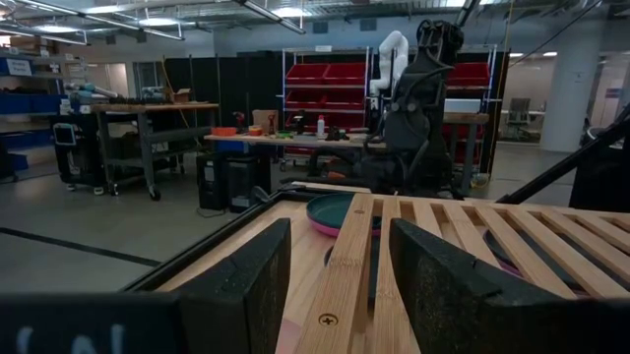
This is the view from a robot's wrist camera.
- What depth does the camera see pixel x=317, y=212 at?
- 0.7 metres
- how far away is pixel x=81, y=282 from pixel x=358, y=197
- 2.5 metres
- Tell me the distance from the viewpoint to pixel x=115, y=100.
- 3.7 metres
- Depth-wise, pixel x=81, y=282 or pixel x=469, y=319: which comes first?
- Pixel x=469, y=319
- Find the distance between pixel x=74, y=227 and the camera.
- 2.9 metres
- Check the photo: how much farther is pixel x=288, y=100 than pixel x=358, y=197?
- 3.9 metres
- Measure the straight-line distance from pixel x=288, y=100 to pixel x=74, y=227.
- 2.7 metres
